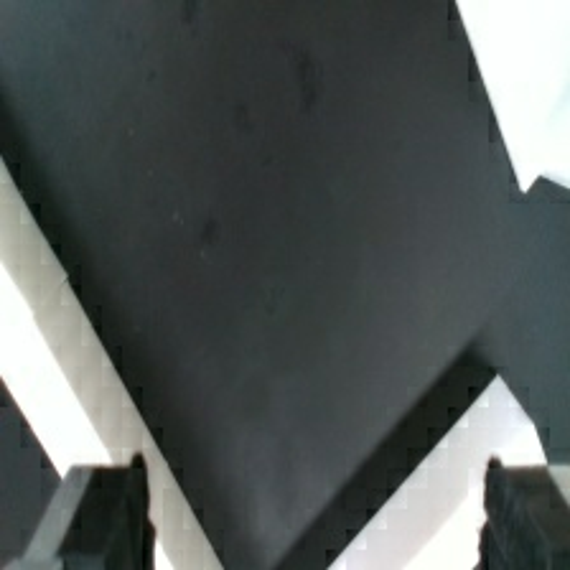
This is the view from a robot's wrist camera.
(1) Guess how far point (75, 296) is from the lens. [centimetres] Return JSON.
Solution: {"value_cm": 19.0}
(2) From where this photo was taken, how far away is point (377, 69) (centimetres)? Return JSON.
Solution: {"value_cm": 18.0}
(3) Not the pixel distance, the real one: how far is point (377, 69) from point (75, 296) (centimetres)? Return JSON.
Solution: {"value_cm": 15.2}
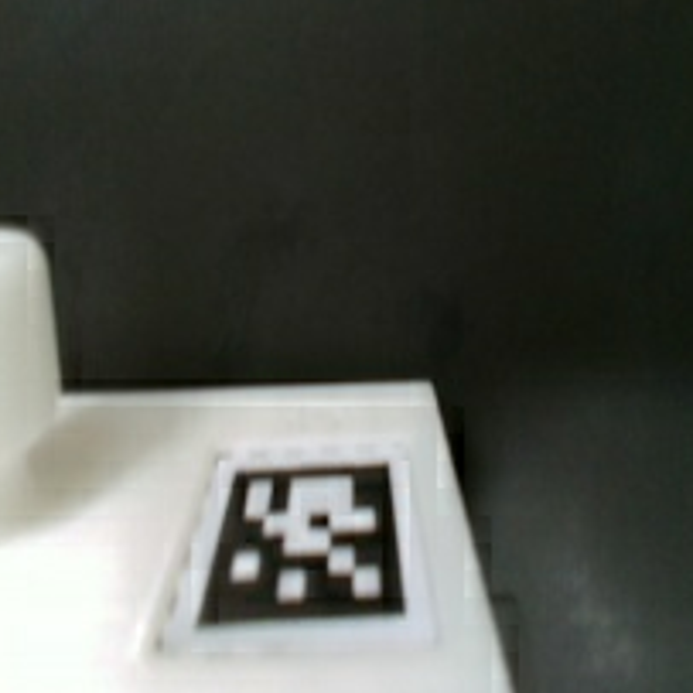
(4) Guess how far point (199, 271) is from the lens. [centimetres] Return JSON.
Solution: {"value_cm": 9.0}
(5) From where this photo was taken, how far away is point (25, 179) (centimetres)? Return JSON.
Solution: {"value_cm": 8.9}
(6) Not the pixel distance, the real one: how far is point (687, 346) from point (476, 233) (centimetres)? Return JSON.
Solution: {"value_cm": 3.7}
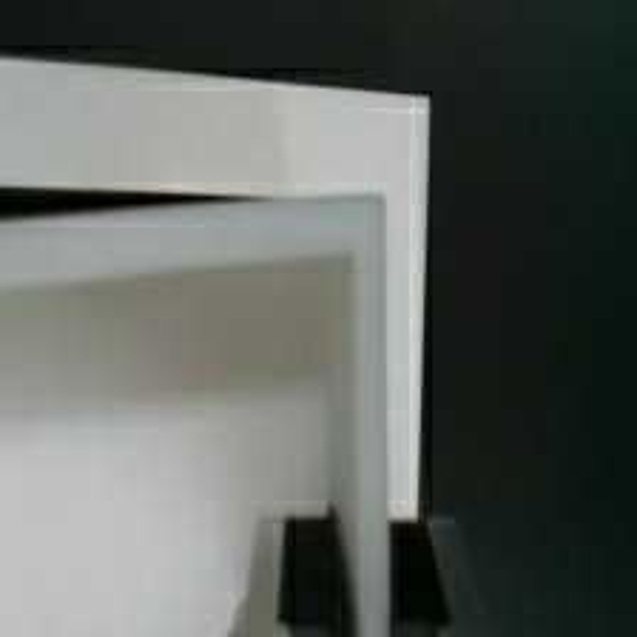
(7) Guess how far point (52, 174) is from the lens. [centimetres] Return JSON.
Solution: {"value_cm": 13.3}
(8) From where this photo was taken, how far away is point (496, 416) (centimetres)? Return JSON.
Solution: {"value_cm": 19.9}
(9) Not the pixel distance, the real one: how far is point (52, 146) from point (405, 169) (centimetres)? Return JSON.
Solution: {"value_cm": 10.9}
